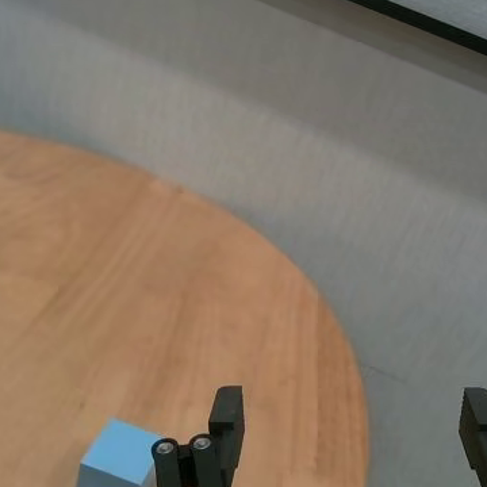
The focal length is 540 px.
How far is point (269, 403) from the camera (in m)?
0.354
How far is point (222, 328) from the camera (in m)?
0.407
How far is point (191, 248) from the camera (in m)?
0.491
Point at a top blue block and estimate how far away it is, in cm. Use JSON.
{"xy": [121, 453], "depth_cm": 25.2}
